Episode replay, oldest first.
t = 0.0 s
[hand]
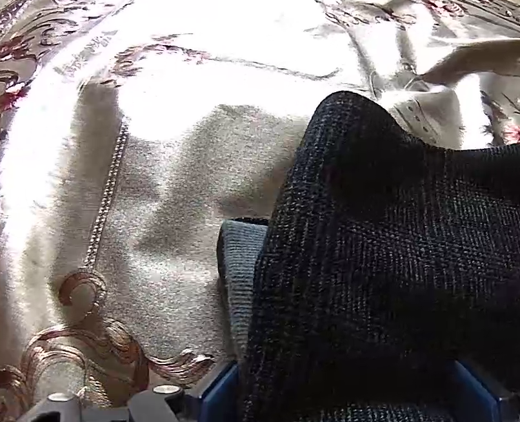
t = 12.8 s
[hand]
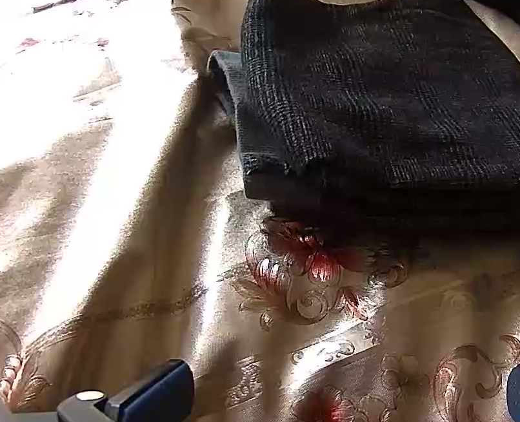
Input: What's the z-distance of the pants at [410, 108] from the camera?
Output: 26.2 centimetres
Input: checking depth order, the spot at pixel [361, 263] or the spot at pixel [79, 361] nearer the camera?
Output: the spot at pixel [79, 361]
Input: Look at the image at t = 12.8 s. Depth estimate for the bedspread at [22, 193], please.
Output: 23.9 centimetres
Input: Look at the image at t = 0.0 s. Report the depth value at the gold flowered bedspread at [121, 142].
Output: 24.9 centimetres
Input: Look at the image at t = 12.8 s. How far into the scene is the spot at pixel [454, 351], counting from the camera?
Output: 20.2 centimetres
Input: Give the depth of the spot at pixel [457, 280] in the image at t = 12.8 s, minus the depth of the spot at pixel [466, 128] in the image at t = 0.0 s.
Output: -12.4 centimetres
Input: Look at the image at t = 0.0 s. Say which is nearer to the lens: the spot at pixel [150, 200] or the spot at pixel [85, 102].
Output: the spot at pixel [150, 200]
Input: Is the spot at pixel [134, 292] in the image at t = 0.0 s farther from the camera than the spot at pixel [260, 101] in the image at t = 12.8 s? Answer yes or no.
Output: no
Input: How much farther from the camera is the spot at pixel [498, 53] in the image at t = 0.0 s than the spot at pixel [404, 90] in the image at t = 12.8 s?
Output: 22.1 centimetres
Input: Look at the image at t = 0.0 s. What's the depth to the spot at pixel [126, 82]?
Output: 29.4 centimetres
